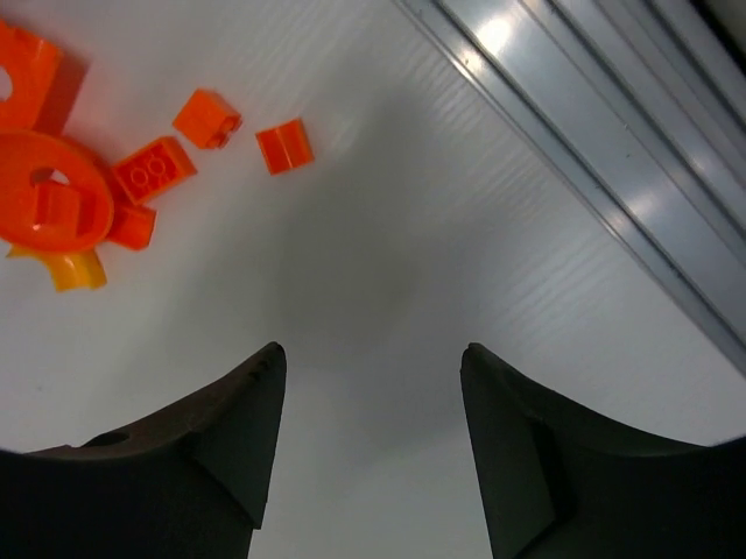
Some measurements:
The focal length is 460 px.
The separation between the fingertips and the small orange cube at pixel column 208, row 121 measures 0.096 m.
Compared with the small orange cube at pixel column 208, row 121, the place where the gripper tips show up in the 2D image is lower.
